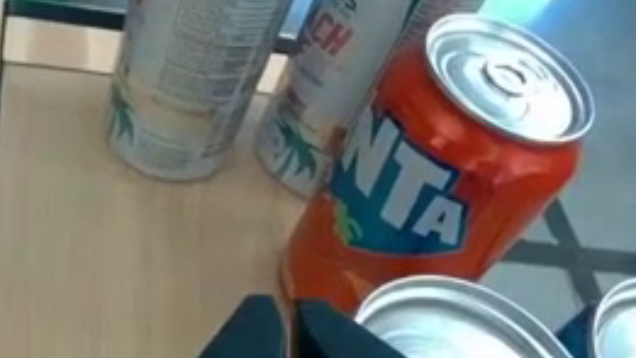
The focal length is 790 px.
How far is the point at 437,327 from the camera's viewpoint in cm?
15.1

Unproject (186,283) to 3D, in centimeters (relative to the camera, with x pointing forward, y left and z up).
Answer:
(29.7, 5.0, -4.0)

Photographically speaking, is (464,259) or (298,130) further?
(298,130)

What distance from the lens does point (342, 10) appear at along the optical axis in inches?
11.28

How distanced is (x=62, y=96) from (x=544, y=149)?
209 mm

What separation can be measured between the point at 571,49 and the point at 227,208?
8.064 feet

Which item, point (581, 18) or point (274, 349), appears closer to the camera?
point (274, 349)

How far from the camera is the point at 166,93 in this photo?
0.293m

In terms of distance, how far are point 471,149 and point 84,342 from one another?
0.476ft

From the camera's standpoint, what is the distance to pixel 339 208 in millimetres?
263

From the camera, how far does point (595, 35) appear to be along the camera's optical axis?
2724mm

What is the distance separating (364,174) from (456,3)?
7.1 centimetres

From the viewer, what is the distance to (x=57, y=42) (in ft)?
1.177

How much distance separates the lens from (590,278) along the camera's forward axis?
1894mm

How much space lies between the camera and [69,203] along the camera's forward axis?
0.304m

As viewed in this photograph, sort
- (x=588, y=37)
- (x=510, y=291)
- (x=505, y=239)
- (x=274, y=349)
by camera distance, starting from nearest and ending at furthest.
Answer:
(x=274, y=349), (x=505, y=239), (x=510, y=291), (x=588, y=37)

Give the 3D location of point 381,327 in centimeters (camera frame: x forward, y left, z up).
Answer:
(14.6, -1.1, -2.7)

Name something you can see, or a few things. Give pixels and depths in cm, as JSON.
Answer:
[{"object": "shelf", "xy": [110, 259], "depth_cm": 29.3}]
